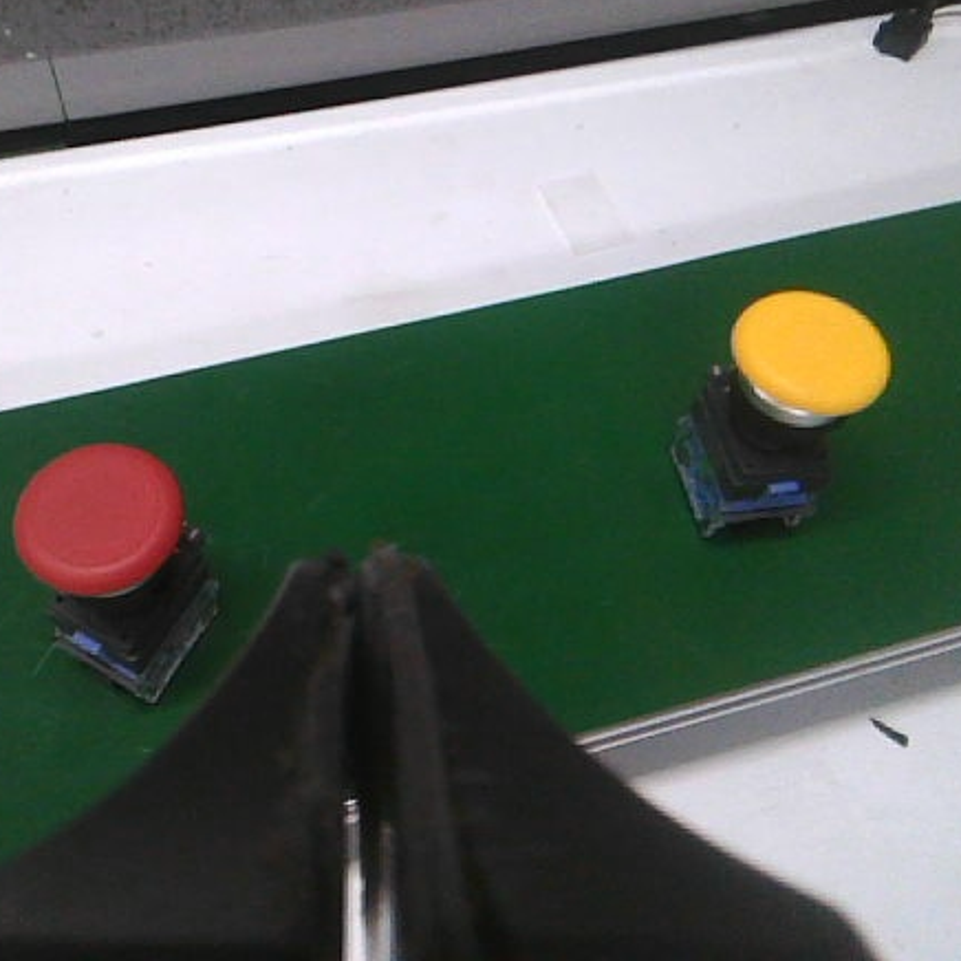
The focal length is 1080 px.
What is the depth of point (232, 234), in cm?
48.2
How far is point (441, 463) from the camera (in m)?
0.338
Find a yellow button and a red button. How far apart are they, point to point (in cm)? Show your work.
Yellow button: at (807, 349), depth ≈ 27.2 cm
Red button: at (98, 521), depth ≈ 24.6 cm
Difference across the image ≈ 17.6 cm
Depth difference = 27.2 − 24.6 = 2.6 cm
Straight-line distance = √(difference across the image² + depth difference²) = √(17.6² + 2.6²) = 17.8 cm
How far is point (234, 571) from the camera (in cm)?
31.7
